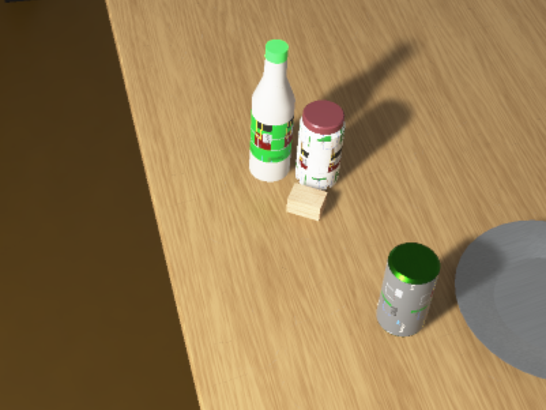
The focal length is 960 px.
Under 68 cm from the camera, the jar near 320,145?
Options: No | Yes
No
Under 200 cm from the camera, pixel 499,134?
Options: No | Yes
Yes
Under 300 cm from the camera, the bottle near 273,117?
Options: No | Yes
Yes
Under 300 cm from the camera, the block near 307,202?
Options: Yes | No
Yes
